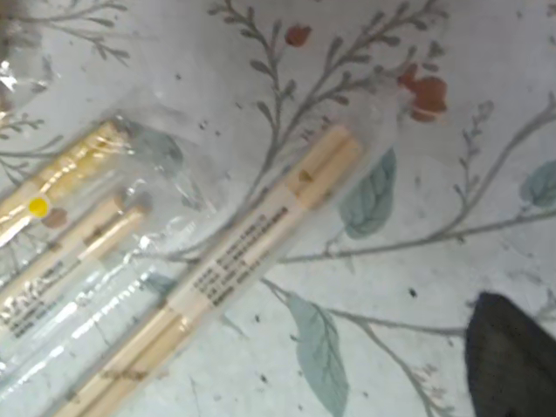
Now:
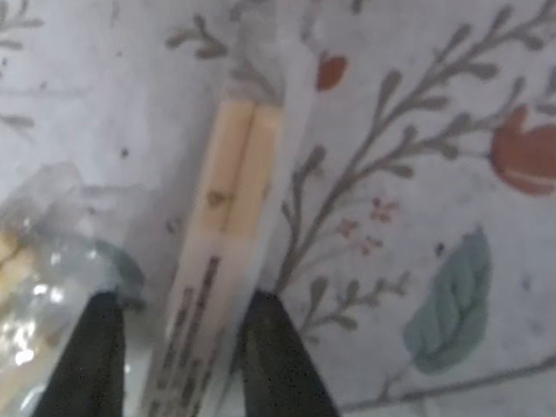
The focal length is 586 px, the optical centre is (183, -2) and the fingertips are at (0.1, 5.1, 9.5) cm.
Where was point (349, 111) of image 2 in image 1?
[311, 60]
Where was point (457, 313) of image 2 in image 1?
[374, 198]
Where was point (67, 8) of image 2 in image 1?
out of view
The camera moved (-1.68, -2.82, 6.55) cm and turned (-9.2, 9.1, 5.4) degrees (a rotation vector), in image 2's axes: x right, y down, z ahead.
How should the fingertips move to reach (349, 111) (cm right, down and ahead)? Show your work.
Same point in image 1: (311, 60)
Lens distortion: small
Without the rotation = (311, 60) rotated by (9.2, -9.1, -5.4) degrees = (216, -42)
Disparity in y = -42 − 111 = -153 px
Pixels from centre = -42 − (-2) = -40 px
Depth = (focal length × move down − pixels from centre × move ahead) / disparity = (586 × (-2.82) − (-40) × 6.55) / (-153) = (-1652.52 − (-262)) / (-153) = -1390.52 / (-153) = 9.1 cm
Right of the camera ≈ 2.6 cm
Down from the camera ≈ 1.6 cm
From the fingertips = (right, down, depth) − fingertips = (2.6, 1.6, 9.1) − (0.1, 5.1, 9.5) = (2.5, -3.5, -0.4) cm
Is that point where the fingertips would close? no
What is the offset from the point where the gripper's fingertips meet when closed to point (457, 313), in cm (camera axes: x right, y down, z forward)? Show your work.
Same point in image 1: (374, 198)
Lens distortion: small
Without the rotation = (374, 198) rotated by (9.2, -9.1, -5.4) degrees = (282, 79)
Disparity in y = 79 − 313 = -234 px
Pixels from centre = 79 − (-2) = 81 px
Depth = (focal length × move down − pixels from centre × move ahead) / disparity = (586 × (-2.82) − 81 × 6.55) / (-234) = (-1652.52 − 530.55) / (-234) = -2183.07 / (-234) = 9.3 cm
Right of the camera ≈ 4.4 cm
Down from the camera ≈ 4.7 cm
From the fingertips = (right, down, depth) − fingertips = (4.4, 4.7, 9.3) − (0.1, 5.1, 9.5) = (4.3, -0.4, -0.2) cm
Is that point where the fingertips would close? maybe
